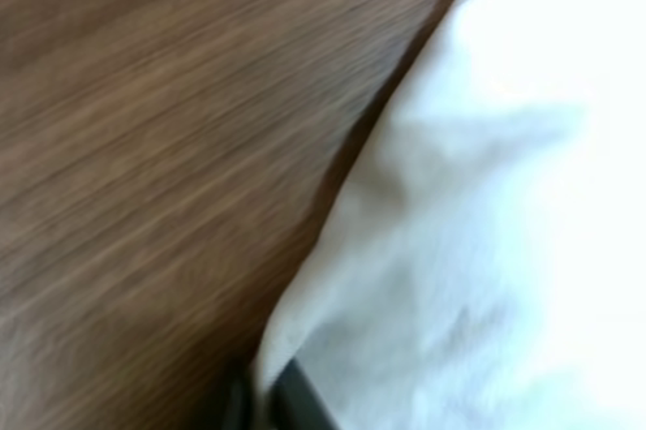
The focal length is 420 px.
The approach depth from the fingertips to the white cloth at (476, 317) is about 2 cm.
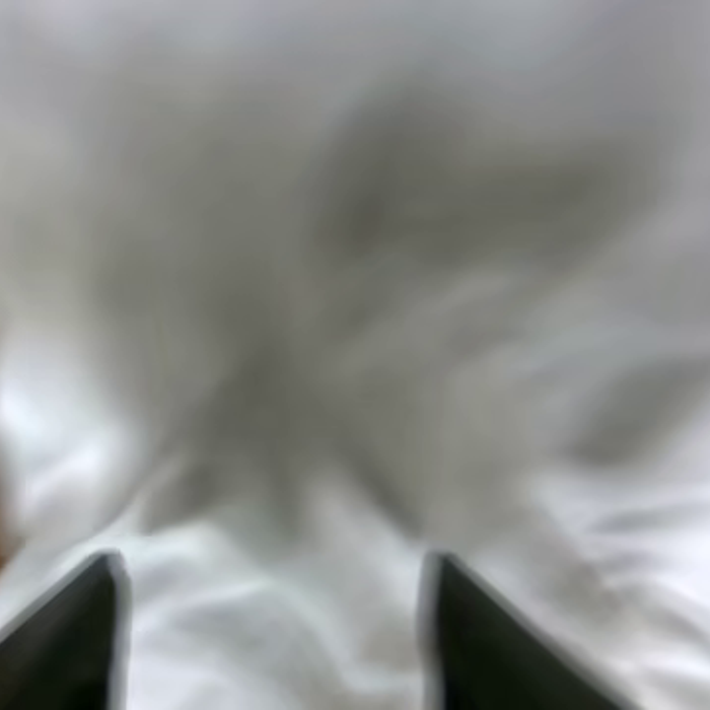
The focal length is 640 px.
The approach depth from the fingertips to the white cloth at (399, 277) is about 1 cm.
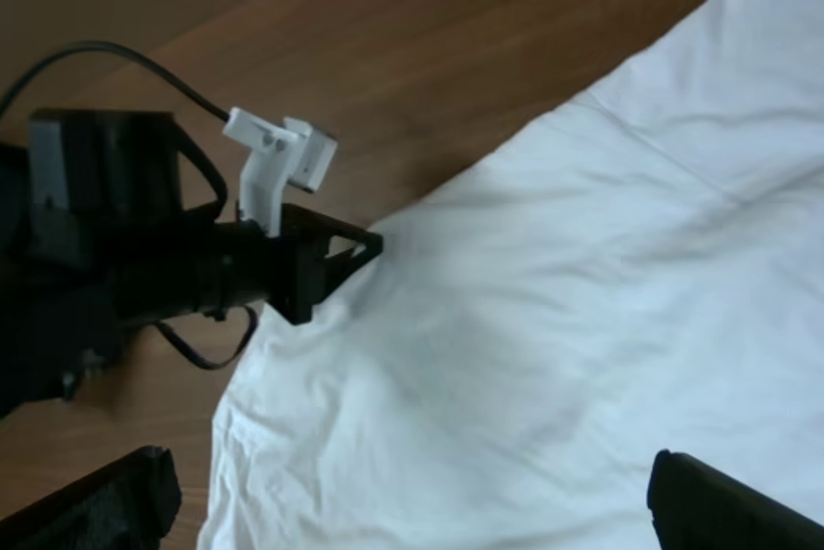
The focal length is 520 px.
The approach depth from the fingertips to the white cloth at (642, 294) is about 23 cm.
